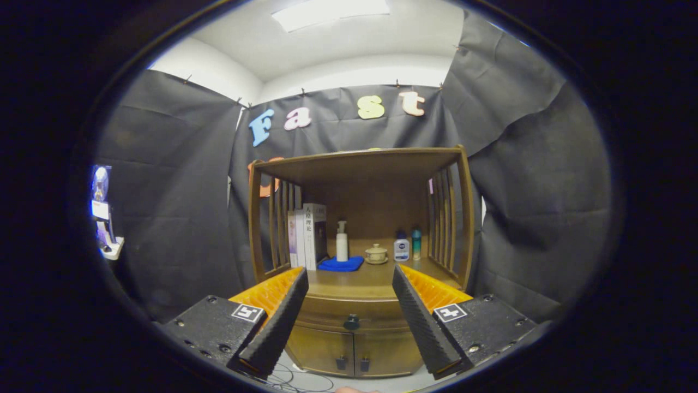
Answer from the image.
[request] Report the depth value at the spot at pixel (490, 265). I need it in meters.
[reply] 0.728 m
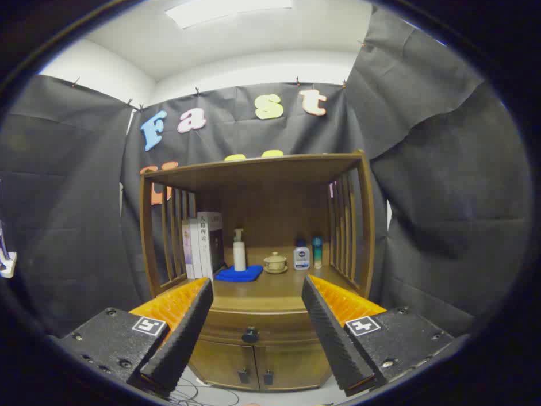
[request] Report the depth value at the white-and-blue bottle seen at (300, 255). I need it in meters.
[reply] 0.688 m
